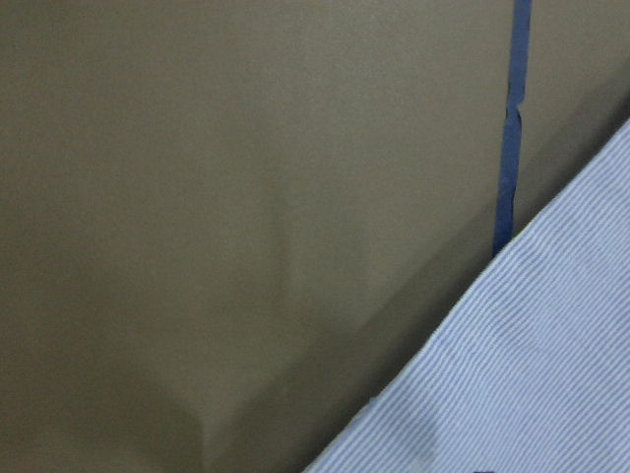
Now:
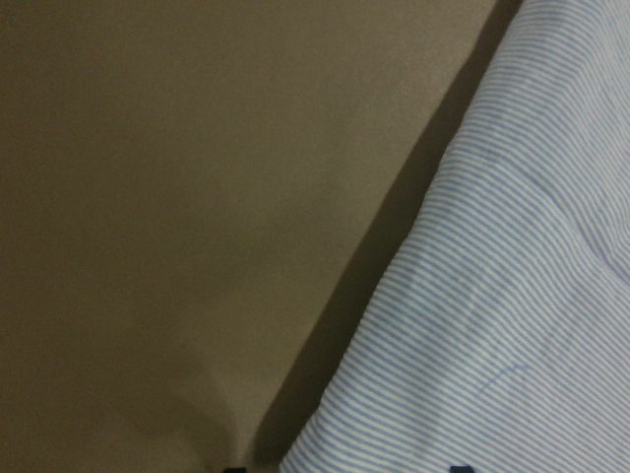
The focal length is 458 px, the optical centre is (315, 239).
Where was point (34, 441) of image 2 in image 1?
out of view
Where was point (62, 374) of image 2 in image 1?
out of view
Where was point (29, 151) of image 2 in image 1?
out of view
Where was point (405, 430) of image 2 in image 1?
out of view
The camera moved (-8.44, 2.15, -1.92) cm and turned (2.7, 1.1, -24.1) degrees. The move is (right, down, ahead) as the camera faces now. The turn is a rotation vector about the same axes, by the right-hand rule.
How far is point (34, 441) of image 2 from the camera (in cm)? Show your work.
Same point in image 1: out of view, so can't triangulate
Estimated depth ≈ 12.9 cm
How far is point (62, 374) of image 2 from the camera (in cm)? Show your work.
Same point in image 1: out of view, so can't triangulate
Estimated depth ≈ 13.1 cm
